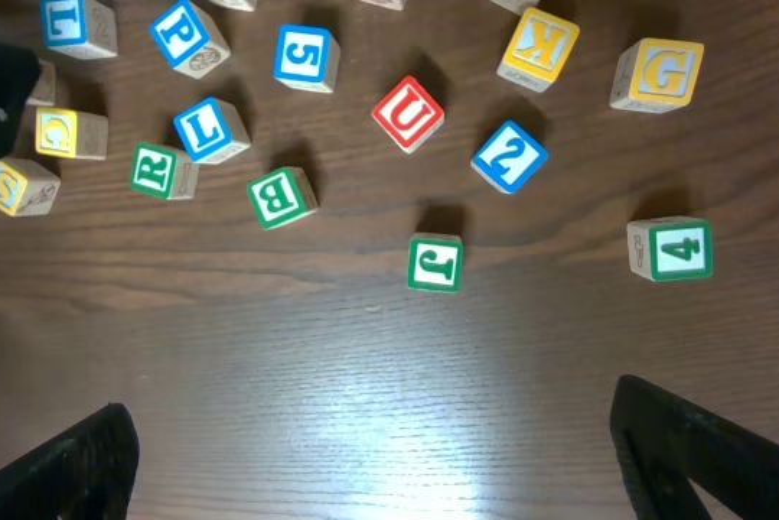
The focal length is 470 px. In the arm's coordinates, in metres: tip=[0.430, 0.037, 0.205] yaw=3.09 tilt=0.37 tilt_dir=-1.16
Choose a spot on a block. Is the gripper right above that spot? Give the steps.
Block: pixel (658, 65)
Going straight down, the gripper lands at: (412, 287)
Gap right in the image ≈ 0.123 m
Gap up in the image ≈ 0.119 m
Image right, in the arm's axes = (cos(yaw), sin(yaw)) = (cos(3.09), sin(3.09)) = (-0.999, 0.052)
Image up, in the arm's axes = (-sin(yaw), cos(yaw)) = (-0.052, -0.999)
Move = gap right * image right + gap up * image up = 0.123 * (-0.999, 0.052) + 0.119 * (-0.052, -0.999) = (-0.129, -0.112) m
New position = tip + move = (0.430, 0.037) + (-0.129, -0.112) = (0.301, -0.075) m
Length of the move = sqrt((-0.129)^2 + (-0.112)^2) = 0.171 m
Lined up (within 0.02 m)? 0.171 >= 0.02, so no
